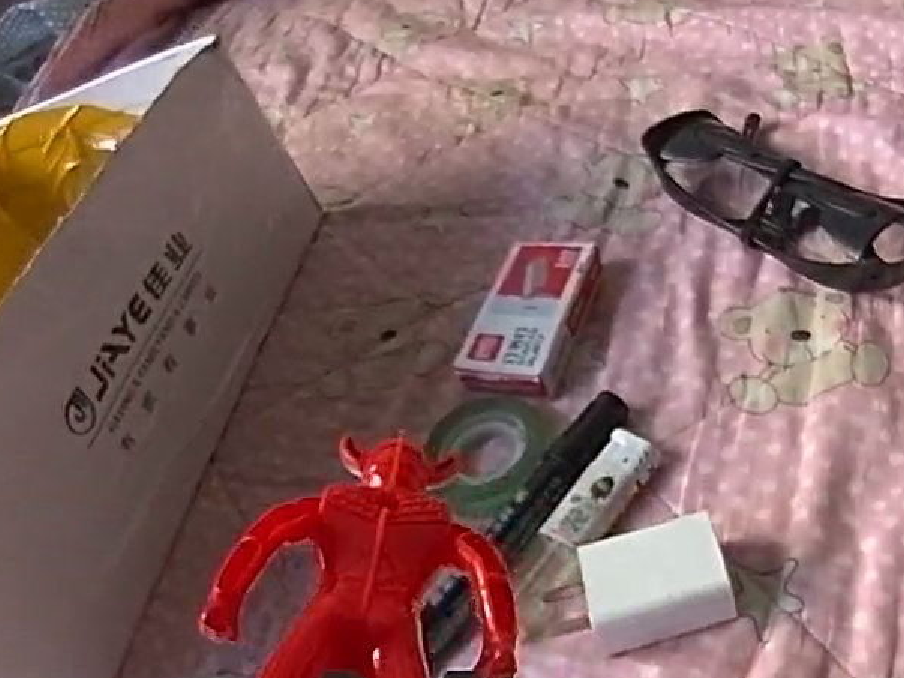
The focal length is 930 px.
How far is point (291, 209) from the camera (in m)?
0.461
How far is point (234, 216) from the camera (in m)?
0.417
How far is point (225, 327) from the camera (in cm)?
41.4
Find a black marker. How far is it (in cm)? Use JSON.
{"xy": [568, 456], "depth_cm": 31.2}
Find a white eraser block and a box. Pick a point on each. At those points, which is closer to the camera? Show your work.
White eraser block: at (652, 585), depth ≈ 25.8 cm
Box: at (20, 543), depth ≈ 30.7 cm
Comparison: 25.8 < 30.7
Answer: white eraser block
